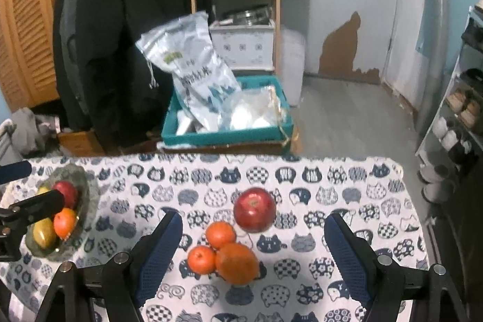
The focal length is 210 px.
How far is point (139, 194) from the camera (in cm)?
37.2
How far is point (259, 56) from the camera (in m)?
0.68
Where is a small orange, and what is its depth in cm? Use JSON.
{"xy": [220, 233], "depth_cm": 30.0}
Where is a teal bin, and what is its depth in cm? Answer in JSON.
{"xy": [272, 133], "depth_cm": 54.1}
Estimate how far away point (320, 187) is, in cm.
38.4
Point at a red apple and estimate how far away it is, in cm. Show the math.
Pixel: (255, 210)
Endpoints: (255, 187), (255, 232)
Size in the image = 232 - 187 = 45 px
Physical size ≈ 7.0 cm
Distance = focal length · physical size / size in the image = 210 · 7.0 / 45 = 32.7 cm
